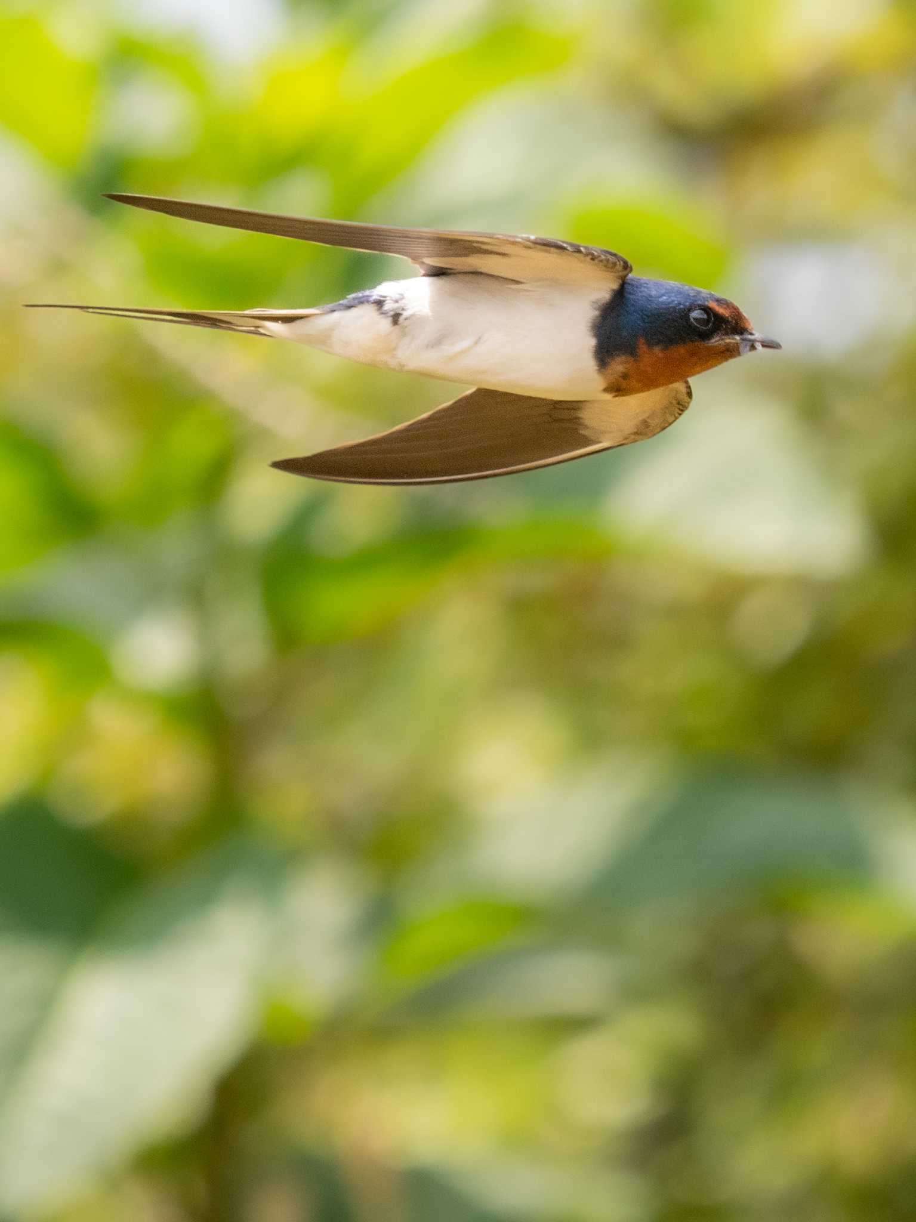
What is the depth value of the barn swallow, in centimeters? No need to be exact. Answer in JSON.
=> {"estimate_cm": 51}
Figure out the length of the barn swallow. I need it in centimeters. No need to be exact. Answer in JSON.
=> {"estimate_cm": 16}
